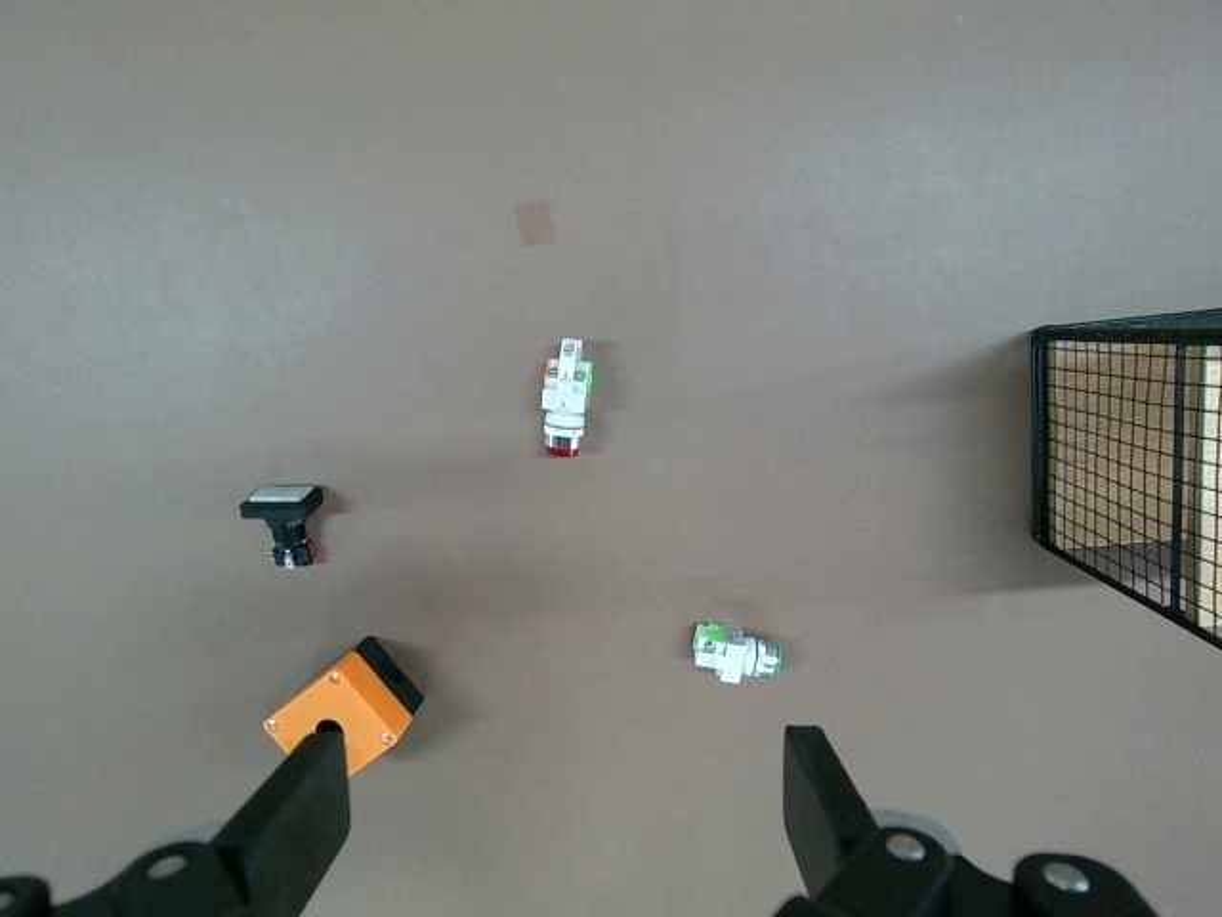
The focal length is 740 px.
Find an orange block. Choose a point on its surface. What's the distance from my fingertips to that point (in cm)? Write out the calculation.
Where the fingertips would meet: at (570, 746), depth ≈ 16.4 cm
Orange block: at (363, 696), depth ≈ 53.6 cm
Ahead = object depth - fingertip depth = 53.6 - 16.4 = 37.2 cm
Right of the fingertips ≈ -17.4 cm
Down from the fingertips ≈ 10.5 cm
Straight-line distance = √(ahead² + right² + down²) = √(37.2² + (-17.4)² + 10.5²) = 42.4 cm
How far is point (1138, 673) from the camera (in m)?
0.561
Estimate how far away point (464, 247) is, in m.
0.533
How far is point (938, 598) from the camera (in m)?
0.561
